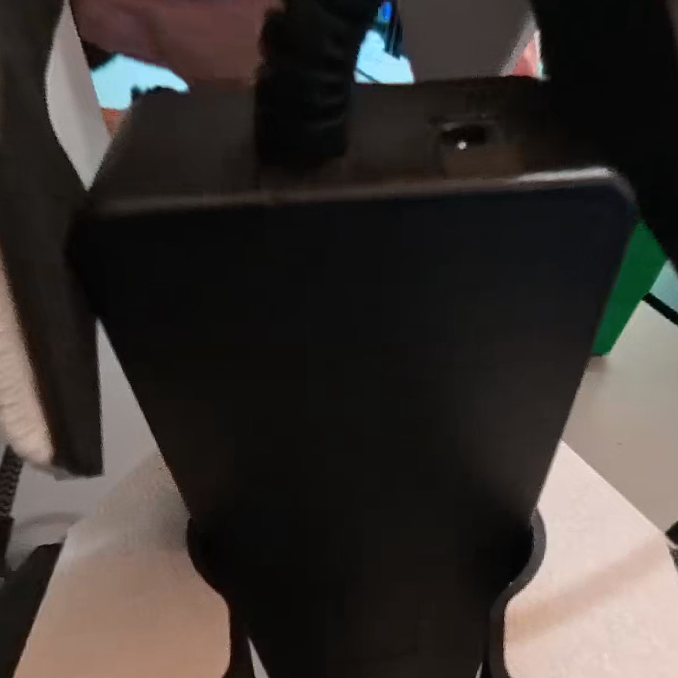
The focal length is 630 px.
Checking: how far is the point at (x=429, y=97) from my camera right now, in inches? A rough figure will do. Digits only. 3
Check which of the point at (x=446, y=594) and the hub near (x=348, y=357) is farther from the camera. point at (x=446, y=594)
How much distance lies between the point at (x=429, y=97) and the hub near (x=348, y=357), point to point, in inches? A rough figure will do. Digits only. 1
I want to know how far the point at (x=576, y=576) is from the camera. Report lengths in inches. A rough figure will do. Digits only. 3
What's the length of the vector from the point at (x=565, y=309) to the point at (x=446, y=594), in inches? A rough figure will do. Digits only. 2
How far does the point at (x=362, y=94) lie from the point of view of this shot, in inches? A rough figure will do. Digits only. 3
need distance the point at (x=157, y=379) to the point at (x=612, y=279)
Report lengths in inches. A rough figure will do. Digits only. 2
